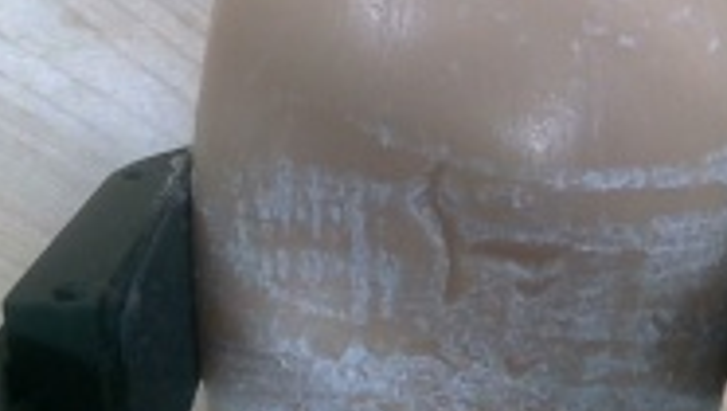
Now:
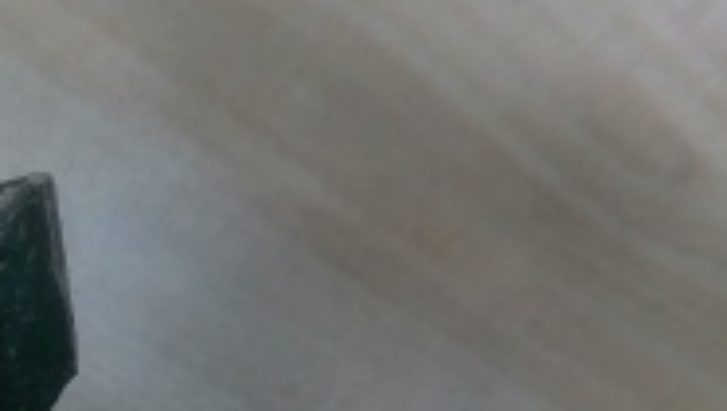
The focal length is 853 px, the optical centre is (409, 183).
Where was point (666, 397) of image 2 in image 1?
hidden
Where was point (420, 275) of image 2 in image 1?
hidden
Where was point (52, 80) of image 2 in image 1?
out of view
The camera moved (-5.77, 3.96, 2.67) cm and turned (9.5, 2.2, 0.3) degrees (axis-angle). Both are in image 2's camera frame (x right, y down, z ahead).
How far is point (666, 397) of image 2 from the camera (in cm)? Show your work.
Match in image 1: hidden, so can't triangulate
Depth by eye ≈ 14.1 cm
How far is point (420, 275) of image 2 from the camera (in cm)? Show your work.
Match in image 1: hidden, so can't triangulate
Depth by eye ≈ 13.3 cm
